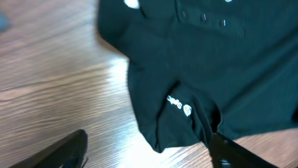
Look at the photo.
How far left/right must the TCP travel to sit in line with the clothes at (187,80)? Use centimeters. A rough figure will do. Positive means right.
6
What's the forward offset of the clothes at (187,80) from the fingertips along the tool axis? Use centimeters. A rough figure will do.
17
